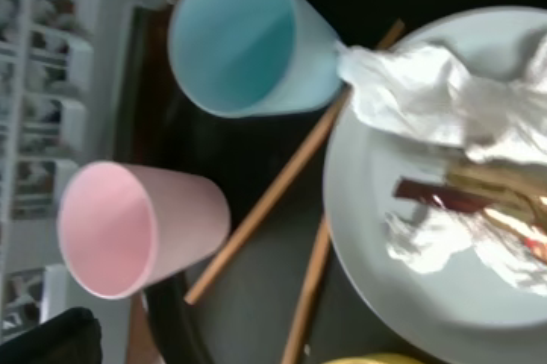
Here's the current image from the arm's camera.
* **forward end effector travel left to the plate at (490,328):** 0.134 m
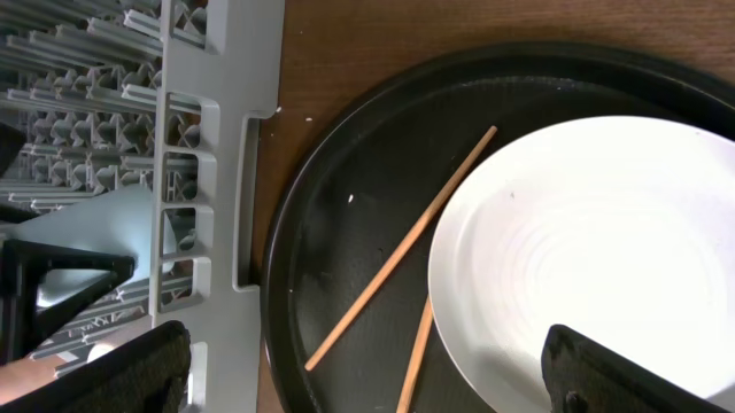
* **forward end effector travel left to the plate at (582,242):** 0.118 m
